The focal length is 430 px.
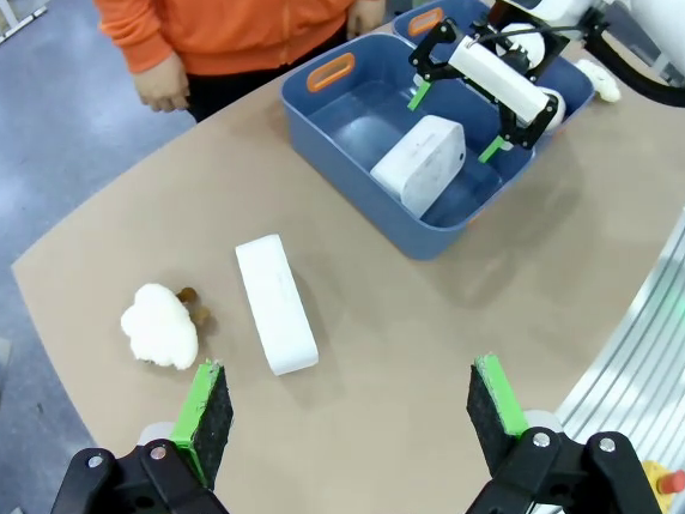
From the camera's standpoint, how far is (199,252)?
0.502m

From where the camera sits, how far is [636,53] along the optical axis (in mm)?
2259

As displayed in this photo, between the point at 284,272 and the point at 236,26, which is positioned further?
the point at 236,26

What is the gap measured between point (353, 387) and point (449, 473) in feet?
0.464

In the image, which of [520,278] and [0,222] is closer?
[520,278]

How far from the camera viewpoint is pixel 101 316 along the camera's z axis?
18.25 inches

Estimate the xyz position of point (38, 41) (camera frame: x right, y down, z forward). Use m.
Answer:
(-1.893, -1.332, 1.985)

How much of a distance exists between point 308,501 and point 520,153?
1.535 ft

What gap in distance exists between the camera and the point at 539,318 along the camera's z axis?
1.605ft

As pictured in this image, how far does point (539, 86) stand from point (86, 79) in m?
2.113

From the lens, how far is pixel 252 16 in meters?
0.547

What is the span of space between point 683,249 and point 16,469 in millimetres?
2076

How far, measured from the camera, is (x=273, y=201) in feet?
1.751

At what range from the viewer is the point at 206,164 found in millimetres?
552

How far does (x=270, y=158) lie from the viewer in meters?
0.560

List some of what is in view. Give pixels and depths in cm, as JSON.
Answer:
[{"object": "basket", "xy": [351, 177], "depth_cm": 48.3}]

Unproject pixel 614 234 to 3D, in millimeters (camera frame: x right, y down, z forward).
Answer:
(395, -33, 545)

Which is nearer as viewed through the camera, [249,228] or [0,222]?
[249,228]
